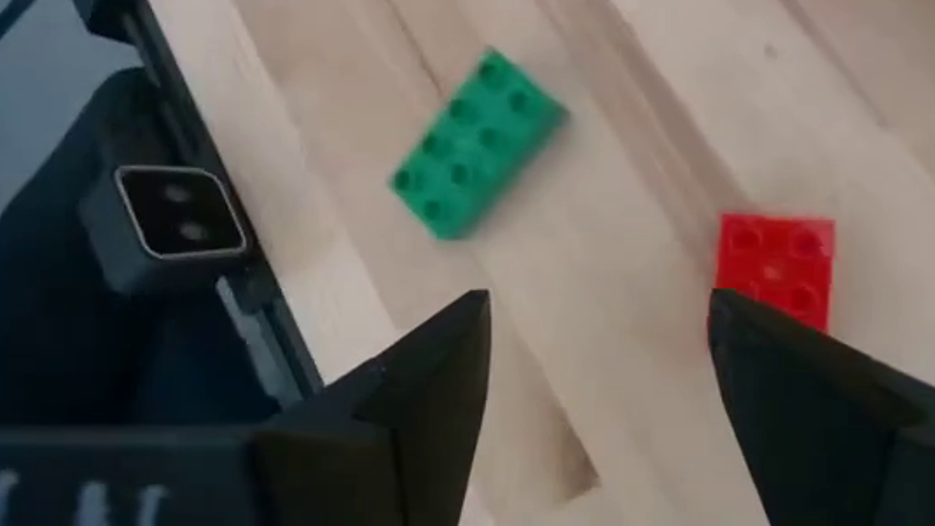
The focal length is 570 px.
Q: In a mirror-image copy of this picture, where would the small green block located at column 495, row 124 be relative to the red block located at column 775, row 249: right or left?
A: right
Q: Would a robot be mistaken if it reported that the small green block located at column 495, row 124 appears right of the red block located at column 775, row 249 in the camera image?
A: yes
